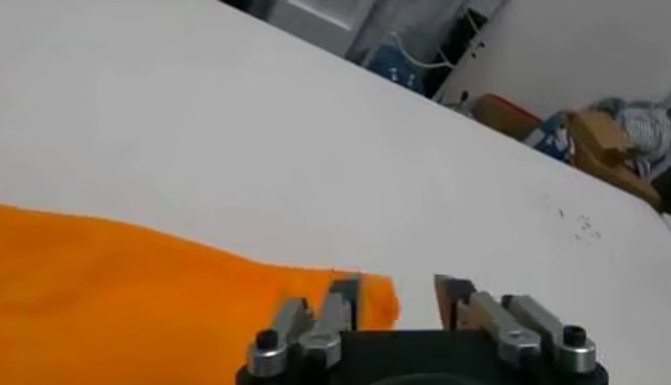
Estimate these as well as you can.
Distance from camera to the shirt at pixel <68, 316>: does it exceed 8 inches? -> yes
the spot at pixel <523, 140> or the spot at pixel <317, 239> nearer to camera -> the spot at pixel <317, 239>
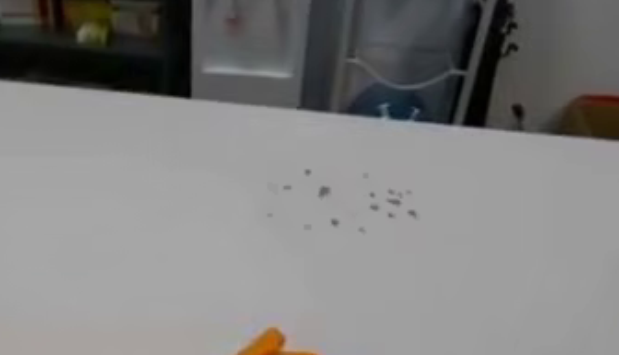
Distance from camera to the spot at pixel <537, 43>: does it exceed 150 inches? -> no
the spot at pixel <291, 87> or the spot at pixel <363, 124> nearer to camera -> the spot at pixel <363, 124>
